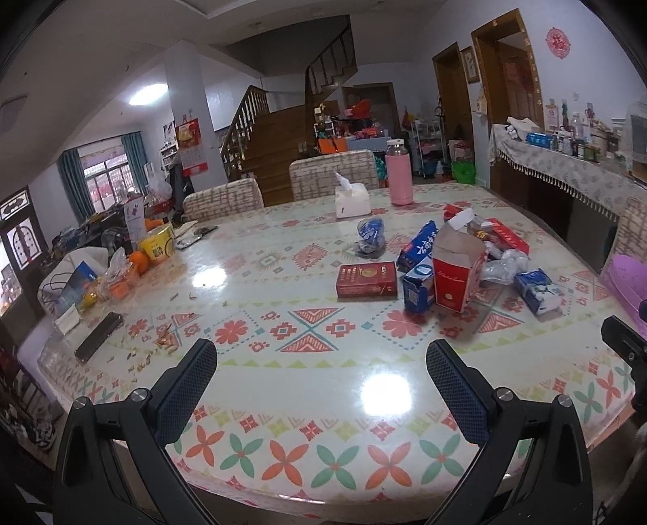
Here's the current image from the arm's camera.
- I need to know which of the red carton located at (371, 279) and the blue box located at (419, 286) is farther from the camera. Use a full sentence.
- Comparing how far the red carton located at (371, 279) and the blue box located at (419, 286) are from the camera, the farther is the red carton.
